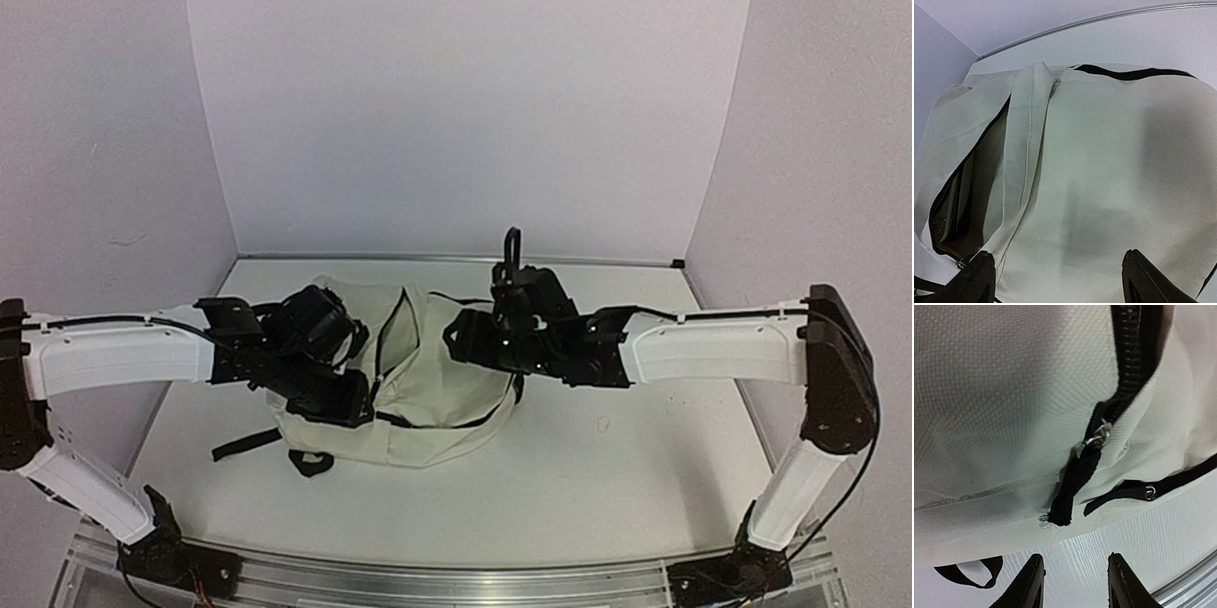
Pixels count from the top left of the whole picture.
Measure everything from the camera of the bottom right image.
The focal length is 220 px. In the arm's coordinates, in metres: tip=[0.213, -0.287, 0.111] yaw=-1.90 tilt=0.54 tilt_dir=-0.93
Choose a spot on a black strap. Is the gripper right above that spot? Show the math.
Black strap: pixel (1179, 478)
Spot straight below the gripper: (1041, 505)
Offset right in the image ≈ 0.085 m
Offset up in the image ≈ 0.031 m
Image right, in the arm's axes = (cos(yaw), sin(yaw)) = (cos(-1.90), sin(-1.90)) = (-0.323, -0.946)
Image up, in the arm's axes = (-sin(yaw), cos(yaw)) = (0.946, -0.323)
Move = offset right * image right + offset up * image up = 0.085 * (-0.323, -0.946) + 0.031 * (0.946, -0.323) = (0.002, -0.090) m
Goal = tip + move = (0.213, -0.287) + (0.002, -0.090) = (0.215, -0.377) m
Distance to move = sqrt(0.002^2 + (-0.090)^2) = 0.090 m
Lined up (within 0.02 m)? 0.090 >= 0.02, so no
